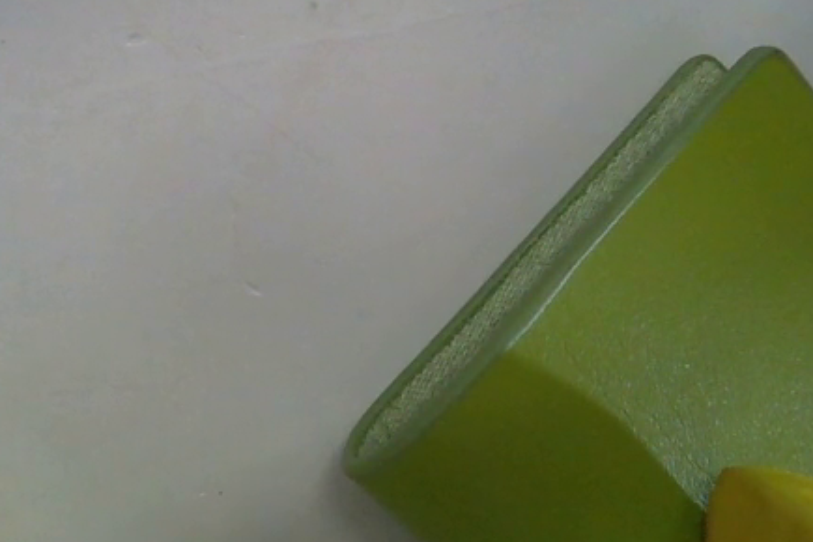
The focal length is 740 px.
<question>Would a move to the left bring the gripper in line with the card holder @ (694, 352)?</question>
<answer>No.</answer>
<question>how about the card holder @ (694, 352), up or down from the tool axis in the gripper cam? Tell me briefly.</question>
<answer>Up, as the camera sees it.</answer>
